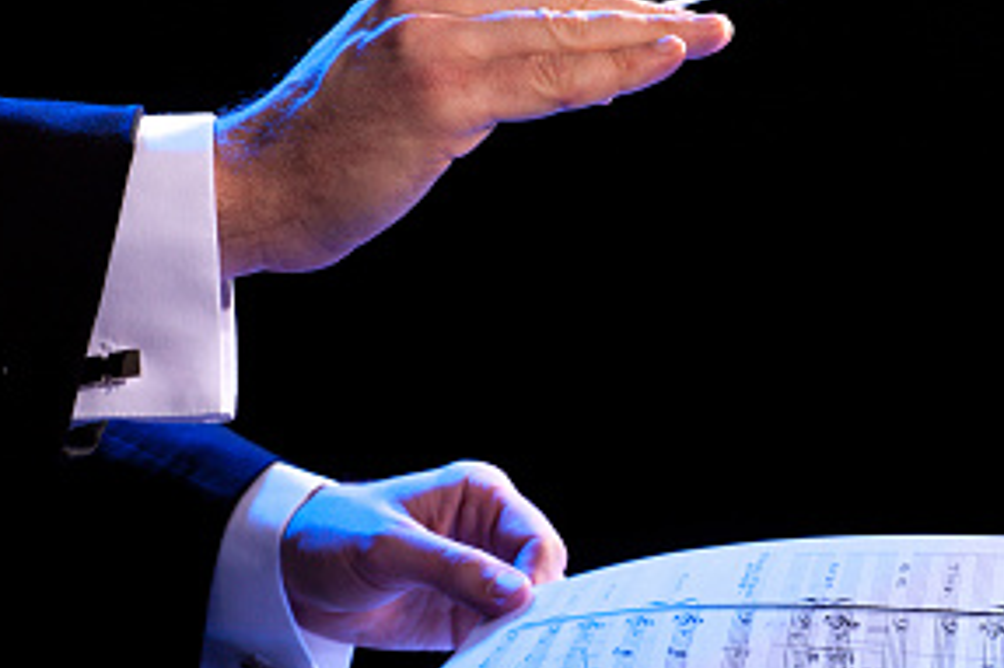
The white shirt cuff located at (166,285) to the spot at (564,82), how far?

approximately 162 millimeters

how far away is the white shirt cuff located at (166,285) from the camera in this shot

approximately 940 millimeters

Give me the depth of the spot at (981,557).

approximately 900 millimeters

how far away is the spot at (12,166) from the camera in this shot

approximately 920 millimeters

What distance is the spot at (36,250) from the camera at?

approximately 916 millimeters

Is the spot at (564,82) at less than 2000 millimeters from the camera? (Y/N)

Y

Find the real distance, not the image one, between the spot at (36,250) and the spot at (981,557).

approximately 346 millimeters

